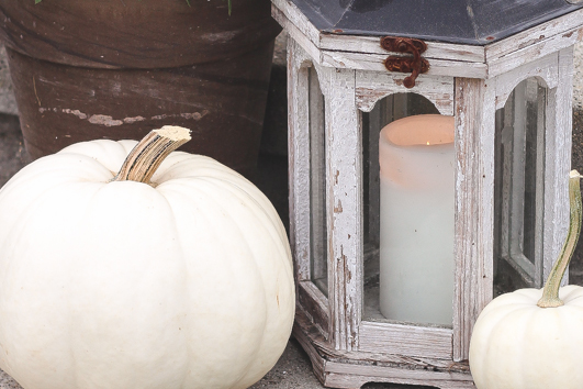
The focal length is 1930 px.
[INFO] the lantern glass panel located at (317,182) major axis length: 0.21 m
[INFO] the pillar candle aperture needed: 0.06 m
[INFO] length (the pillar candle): 0.18 m
